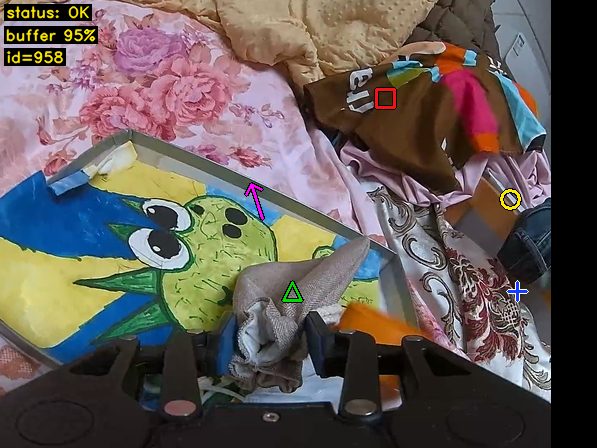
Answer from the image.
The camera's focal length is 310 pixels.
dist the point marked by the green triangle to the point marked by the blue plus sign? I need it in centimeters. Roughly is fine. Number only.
40

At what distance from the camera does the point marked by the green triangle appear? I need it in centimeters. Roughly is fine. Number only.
15

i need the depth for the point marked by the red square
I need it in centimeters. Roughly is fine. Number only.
52

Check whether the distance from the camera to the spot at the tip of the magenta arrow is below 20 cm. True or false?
false

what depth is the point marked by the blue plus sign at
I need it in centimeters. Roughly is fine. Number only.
34

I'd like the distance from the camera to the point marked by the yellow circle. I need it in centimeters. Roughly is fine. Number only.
42

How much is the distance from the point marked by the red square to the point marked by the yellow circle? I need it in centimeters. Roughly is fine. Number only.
29

